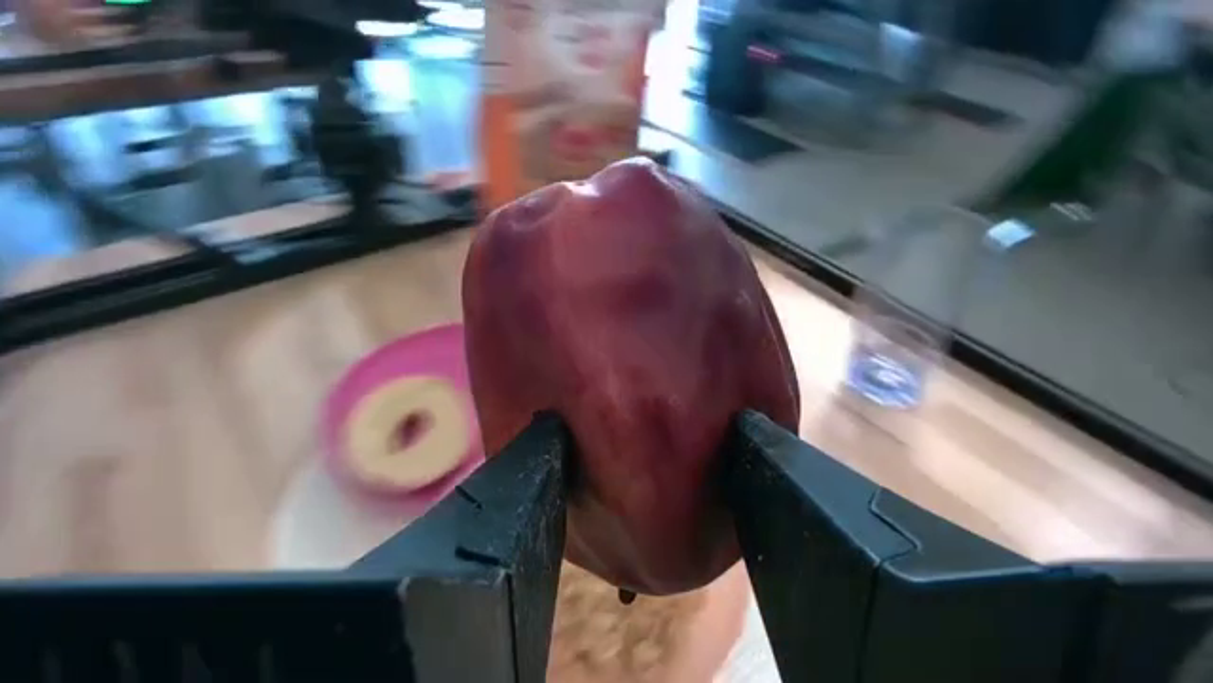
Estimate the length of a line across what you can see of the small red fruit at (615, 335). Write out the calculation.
True size ≈ 7.7 cm
Edge pixels: (561, 183), (704, 585)
Apparent size = sqrt((704 - 561)^2 + (585 - 183)^2) = 427 px
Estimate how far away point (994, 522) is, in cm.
41.2
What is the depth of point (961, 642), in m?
0.051
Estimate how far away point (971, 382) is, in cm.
51.9
